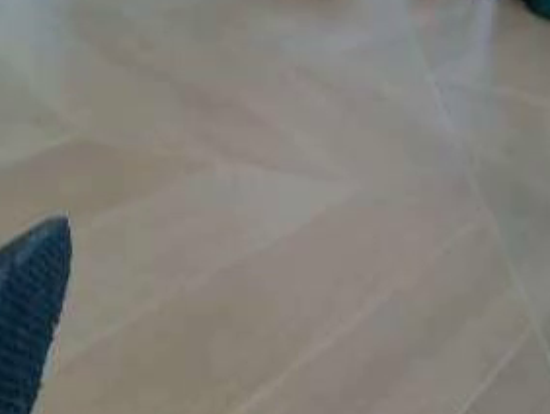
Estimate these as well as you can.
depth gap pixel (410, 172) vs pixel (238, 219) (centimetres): 17.1
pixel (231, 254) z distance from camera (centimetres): 78.7
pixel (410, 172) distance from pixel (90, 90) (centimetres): 52.1
